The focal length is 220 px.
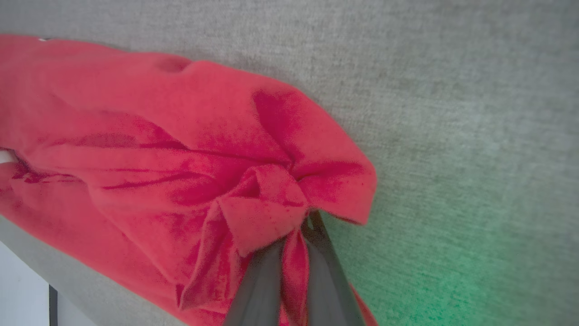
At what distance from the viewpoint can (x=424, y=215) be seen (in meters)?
0.076

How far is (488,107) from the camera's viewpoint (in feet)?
0.220

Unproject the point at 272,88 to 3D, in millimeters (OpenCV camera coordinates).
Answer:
(-6, -26, 76)

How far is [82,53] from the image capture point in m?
0.117

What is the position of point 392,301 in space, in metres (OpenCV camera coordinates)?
(0.039, 0.052, 0.083)

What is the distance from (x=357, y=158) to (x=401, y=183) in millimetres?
18

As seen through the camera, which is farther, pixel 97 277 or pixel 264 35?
pixel 97 277

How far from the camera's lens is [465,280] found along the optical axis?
7.4cm

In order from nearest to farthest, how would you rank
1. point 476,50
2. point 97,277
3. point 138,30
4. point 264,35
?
point 476,50 < point 264,35 < point 138,30 < point 97,277

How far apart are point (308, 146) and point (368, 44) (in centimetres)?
4.1

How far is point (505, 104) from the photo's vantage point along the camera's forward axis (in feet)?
0.216

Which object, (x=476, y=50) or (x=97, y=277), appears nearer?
(x=476, y=50)

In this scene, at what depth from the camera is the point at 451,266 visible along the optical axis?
0.246ft

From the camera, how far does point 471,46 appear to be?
67 millimetres

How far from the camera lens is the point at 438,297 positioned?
3.04 inches

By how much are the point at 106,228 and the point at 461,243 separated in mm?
168

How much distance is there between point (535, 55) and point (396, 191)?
58 millimetres

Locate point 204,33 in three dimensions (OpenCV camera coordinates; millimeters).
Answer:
(-38, -58, 97)

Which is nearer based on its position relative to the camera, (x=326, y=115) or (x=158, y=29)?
(x=326, y=115)

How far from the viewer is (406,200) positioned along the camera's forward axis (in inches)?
3.02

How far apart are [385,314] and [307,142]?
72mm

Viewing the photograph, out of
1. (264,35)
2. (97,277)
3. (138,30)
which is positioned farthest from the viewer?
(97,277)
